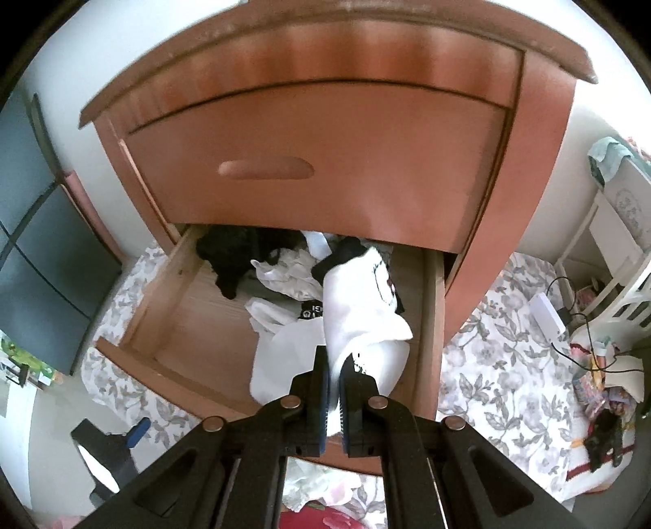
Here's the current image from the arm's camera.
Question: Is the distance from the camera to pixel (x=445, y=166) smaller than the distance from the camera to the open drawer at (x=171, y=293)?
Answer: yes

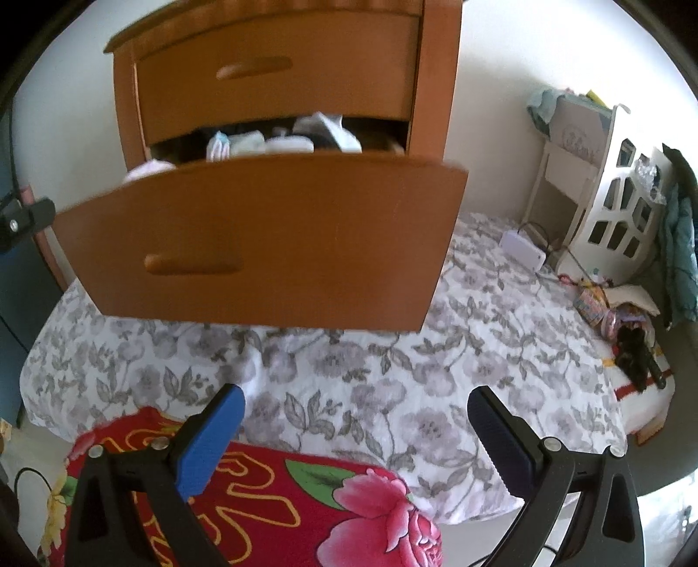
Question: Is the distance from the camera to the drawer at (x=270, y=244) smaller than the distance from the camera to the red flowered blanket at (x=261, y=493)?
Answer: no

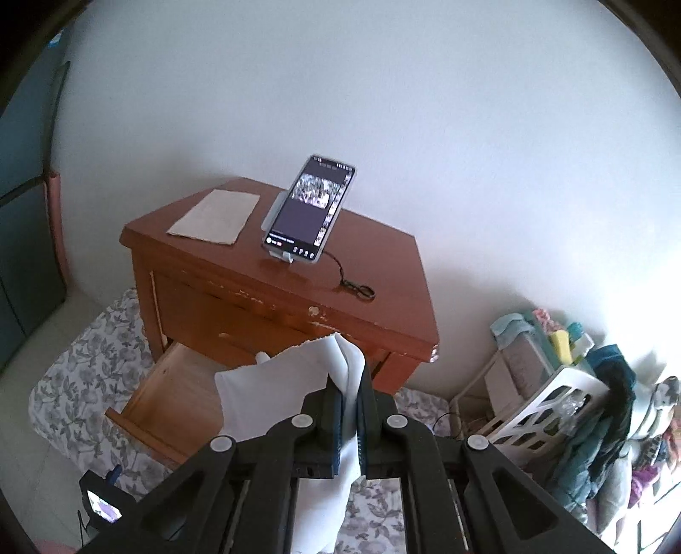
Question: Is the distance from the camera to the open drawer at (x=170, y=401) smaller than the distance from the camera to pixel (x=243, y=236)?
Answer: no

